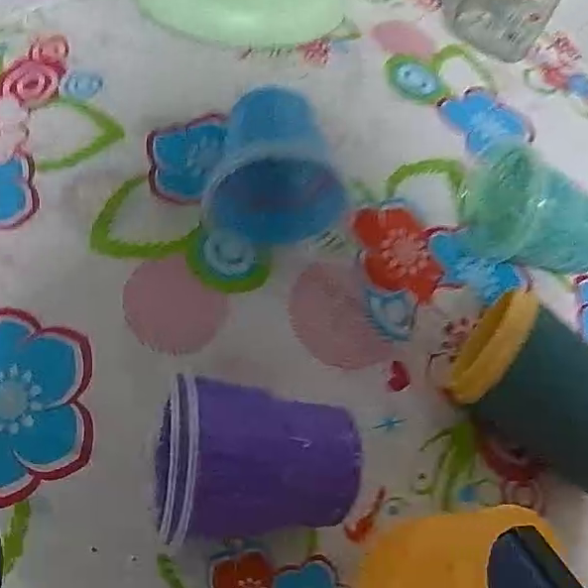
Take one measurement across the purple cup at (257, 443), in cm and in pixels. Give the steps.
Actual size ≈ 5.9 cm
Edge pixels: (256, 388), (259, 538)
Size in the image = √((259 − 256)² + (538 − 388)²) = 150 px
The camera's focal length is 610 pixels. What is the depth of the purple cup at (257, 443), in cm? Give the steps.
Depth = focal length × actual size ÷ size in the image = 610 × 5.9 ÷ 150 = 24.0 cm
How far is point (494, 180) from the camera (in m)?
0.34
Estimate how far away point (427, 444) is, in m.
0.30
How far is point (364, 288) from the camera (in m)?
0.33
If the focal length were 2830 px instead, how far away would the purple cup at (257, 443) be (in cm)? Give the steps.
Depth = focal length × actual size ÷ size in the image = 2830 × 5.9 ÷ 150 = 111.3 cm
